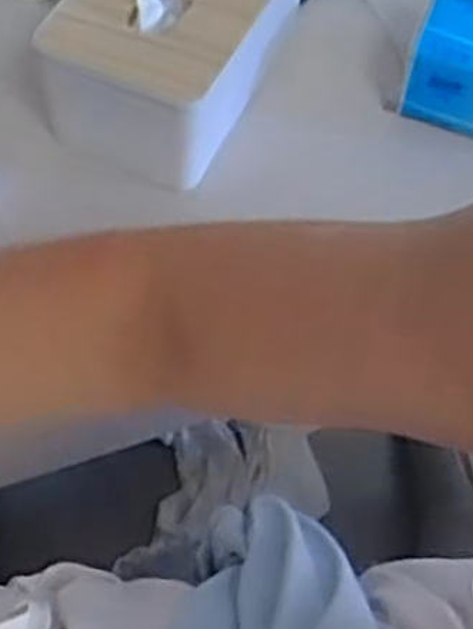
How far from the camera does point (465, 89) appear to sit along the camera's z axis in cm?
78.3

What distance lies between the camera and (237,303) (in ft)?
1.183

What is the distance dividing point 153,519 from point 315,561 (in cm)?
44.9

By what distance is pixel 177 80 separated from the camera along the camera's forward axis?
2.323ft

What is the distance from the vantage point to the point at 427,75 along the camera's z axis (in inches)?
30.74

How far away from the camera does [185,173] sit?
2.487 feet

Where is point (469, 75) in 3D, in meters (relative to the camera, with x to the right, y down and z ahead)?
(0.174, -0.179, 0.773)

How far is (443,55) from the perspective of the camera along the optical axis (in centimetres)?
76.6

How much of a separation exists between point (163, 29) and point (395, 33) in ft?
0.724

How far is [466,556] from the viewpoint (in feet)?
1.952

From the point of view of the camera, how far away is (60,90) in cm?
74.8

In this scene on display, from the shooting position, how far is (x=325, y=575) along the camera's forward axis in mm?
529

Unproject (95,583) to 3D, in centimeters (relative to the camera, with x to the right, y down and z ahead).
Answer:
(-8.9, 16.9, 67.0)

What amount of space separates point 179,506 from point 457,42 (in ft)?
1.569

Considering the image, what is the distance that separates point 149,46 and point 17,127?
0.148 meters

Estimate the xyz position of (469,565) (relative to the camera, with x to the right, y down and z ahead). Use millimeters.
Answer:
(131, 141, 594)
